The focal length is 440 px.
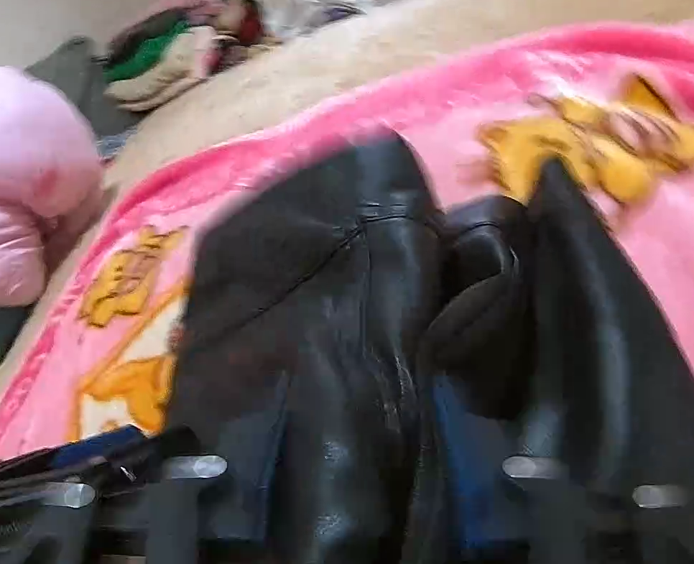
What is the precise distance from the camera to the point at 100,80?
1.772m

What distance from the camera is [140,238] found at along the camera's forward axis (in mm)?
622

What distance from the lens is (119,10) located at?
215.4 centimetres

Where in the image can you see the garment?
(353, 376)

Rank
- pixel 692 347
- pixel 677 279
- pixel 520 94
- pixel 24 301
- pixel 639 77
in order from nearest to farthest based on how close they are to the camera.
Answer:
pixel 692 347, pixel 677 279, pixel 639 77, pixel 520 94, pixel 24 301

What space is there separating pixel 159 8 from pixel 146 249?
192.1 centimetres

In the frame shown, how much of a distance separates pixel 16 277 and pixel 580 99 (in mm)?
946

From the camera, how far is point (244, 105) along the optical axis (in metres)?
1.005

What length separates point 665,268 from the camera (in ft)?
0.686

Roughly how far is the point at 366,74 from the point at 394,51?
0.112 metres

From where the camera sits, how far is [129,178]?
3.460 feet

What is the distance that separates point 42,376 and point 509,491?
603 mm

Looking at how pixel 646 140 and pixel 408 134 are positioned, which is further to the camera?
pixel 408 134

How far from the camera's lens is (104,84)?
1.794 metres

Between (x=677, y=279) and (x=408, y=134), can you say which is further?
(x=408, y=134)

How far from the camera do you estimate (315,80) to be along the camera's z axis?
88.5 cm

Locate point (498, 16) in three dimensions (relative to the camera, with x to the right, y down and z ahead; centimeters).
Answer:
(30.1, -53.5, 73.5)

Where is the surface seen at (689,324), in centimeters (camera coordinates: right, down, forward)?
(17.9, 2.3, 17.9)
